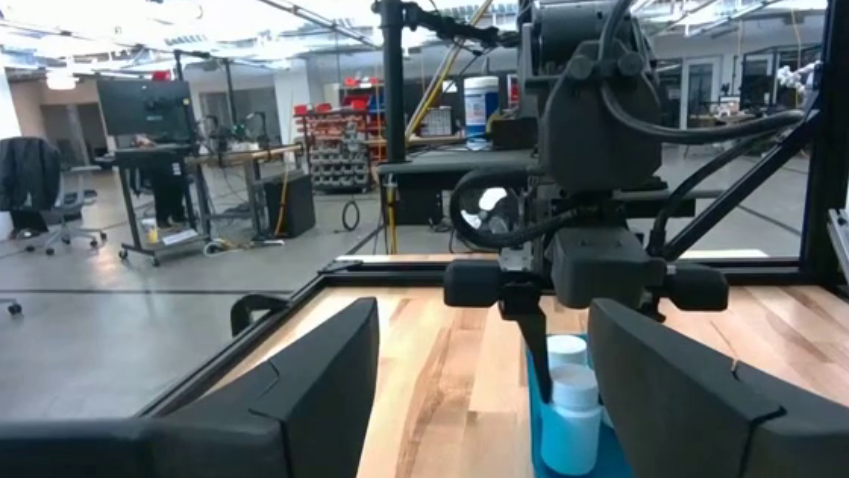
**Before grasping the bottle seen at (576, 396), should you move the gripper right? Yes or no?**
Yes

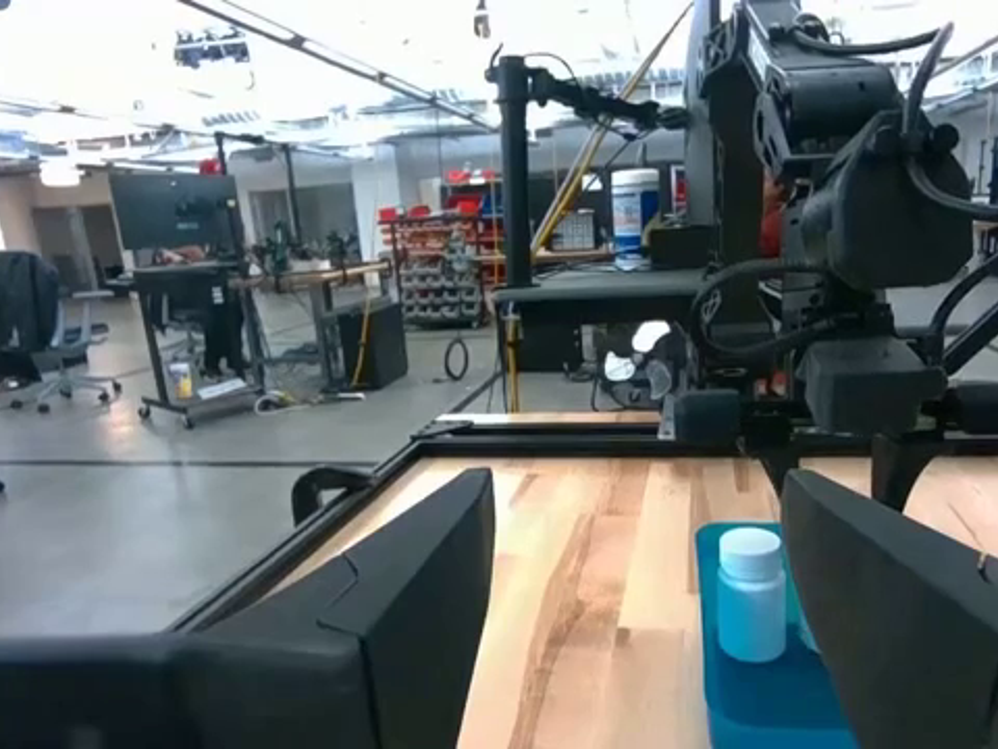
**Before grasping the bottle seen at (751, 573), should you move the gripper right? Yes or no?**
Yes

